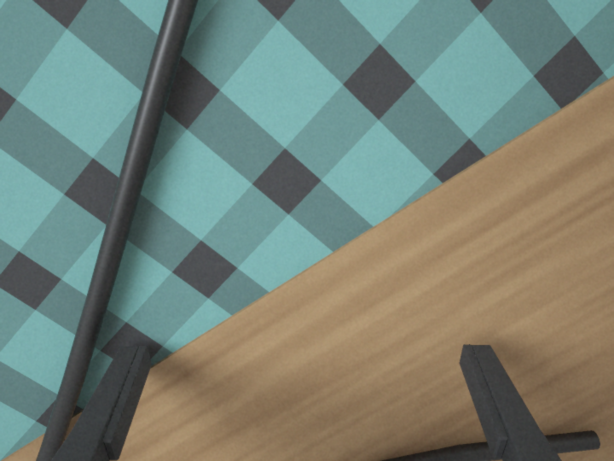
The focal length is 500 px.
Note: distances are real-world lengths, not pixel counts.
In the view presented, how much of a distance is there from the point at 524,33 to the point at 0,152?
4.90 inches

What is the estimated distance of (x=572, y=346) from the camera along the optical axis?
149 mm

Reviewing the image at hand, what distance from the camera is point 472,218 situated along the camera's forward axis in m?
0.131

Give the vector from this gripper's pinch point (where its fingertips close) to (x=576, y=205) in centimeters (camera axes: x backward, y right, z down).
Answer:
(0.7, 7.1, -4.1)

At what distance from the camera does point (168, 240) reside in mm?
129

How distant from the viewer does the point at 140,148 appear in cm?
11.2

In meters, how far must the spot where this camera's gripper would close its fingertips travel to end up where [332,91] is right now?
0.070

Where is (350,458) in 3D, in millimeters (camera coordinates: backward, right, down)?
(-160, 14, 73)

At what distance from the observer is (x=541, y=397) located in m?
0.156

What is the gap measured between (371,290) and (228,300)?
0.128ft

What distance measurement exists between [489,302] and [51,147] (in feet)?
0.395

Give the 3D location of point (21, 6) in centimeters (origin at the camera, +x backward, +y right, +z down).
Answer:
(-10.6, -6.0, -4.7)

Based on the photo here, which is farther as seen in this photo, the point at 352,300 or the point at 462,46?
the point at 352,300

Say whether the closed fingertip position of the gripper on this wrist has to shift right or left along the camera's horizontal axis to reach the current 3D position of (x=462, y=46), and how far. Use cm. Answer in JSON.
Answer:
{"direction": "right", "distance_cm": 3.6}

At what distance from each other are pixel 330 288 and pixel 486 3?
0.257 ft

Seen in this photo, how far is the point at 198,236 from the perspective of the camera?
12.9 centimetres

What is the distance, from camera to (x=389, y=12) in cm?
11.2

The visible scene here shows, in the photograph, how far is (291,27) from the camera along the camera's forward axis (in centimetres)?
11.1

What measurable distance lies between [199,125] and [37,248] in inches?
2.06

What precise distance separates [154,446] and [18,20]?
12.0cm

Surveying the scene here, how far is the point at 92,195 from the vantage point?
12.3 centimetres

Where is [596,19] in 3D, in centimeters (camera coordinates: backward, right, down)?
(-11.5, 6.7, -4.9)
